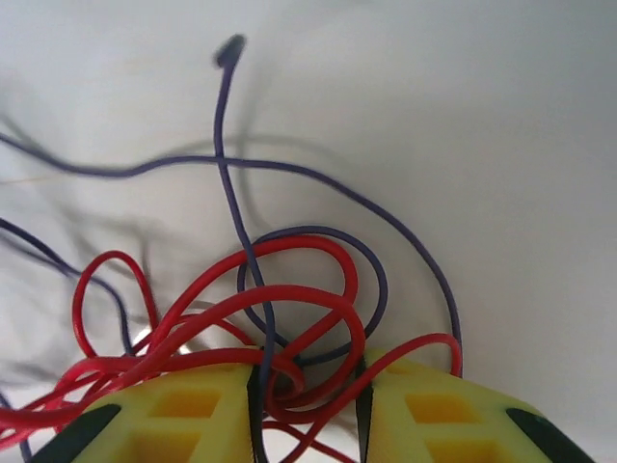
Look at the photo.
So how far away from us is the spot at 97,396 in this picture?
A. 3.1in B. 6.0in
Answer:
A
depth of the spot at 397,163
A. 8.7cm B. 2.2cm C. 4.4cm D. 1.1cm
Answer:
A
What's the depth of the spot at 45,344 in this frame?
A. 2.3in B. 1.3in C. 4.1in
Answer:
C
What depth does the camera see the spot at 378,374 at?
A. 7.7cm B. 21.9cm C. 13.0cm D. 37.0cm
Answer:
A
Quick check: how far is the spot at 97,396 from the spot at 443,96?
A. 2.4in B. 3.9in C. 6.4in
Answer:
B
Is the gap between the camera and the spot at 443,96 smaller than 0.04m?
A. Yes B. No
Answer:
B
